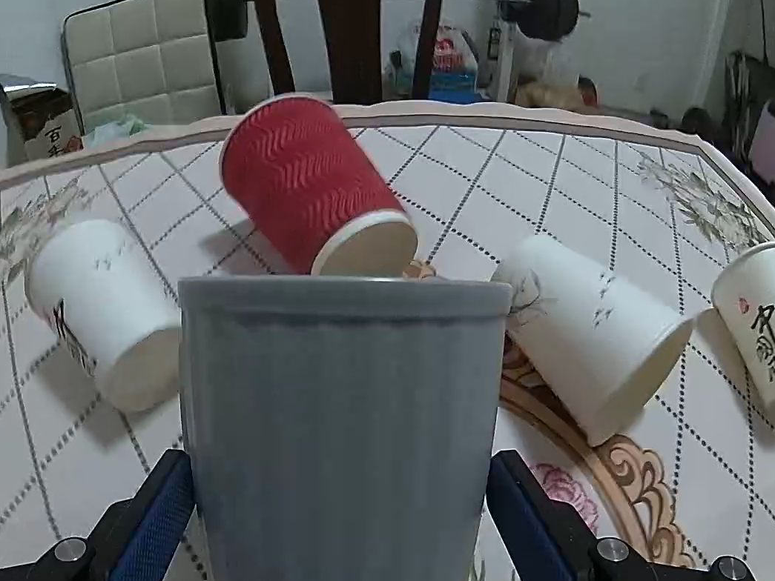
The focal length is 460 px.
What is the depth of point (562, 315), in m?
0.18
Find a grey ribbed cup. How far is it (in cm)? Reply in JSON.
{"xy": [343, 470], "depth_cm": 8.3}
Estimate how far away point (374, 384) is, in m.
0.08
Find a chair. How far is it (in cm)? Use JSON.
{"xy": [346, 18], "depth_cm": 83.5}
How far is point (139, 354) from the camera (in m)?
0.18
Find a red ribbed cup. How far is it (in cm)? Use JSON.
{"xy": [314, 196], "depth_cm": 22.0}
